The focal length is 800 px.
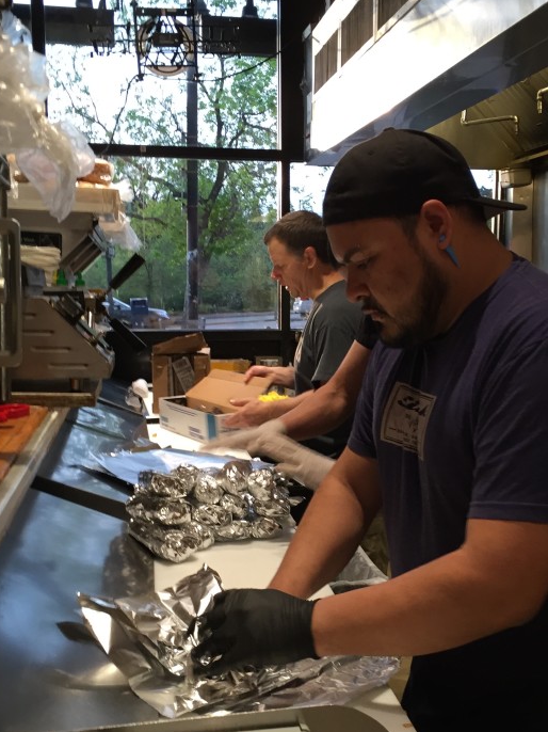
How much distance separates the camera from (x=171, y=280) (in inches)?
223

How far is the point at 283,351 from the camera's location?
5759 millimetres

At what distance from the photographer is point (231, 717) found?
33.1 inches

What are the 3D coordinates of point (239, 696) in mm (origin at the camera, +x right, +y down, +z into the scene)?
(-49, 465, 1108)

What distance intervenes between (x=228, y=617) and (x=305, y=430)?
1.44 meters

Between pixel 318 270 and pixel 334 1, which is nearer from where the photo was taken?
pixel 318 270

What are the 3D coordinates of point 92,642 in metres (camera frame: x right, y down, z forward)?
(-0.29, 0.43, 1.25)

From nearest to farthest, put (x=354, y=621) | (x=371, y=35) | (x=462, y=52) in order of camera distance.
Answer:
1. (x=354, y=621)
2. (x=462, y=52)
3. (x=371, y=35)

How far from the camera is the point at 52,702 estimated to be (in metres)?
1.06

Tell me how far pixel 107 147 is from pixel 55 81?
0.56m

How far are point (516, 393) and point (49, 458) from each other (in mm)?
1601

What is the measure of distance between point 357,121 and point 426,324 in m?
2.79

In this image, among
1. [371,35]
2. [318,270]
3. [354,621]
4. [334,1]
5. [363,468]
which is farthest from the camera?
[334,1]

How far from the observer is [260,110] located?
5711 mm

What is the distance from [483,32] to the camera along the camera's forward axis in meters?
2.43

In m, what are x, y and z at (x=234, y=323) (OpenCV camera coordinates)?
(-0.28, -0.29, 5.73)

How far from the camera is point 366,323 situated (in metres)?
2.04

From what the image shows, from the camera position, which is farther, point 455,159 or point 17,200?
point 17,200

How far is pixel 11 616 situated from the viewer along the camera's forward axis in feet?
4.29

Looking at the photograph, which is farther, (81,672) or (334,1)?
(334,1)

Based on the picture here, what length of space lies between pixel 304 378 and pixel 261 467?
0.68 meters

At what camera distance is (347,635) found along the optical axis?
1.08 m

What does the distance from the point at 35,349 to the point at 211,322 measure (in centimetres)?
404
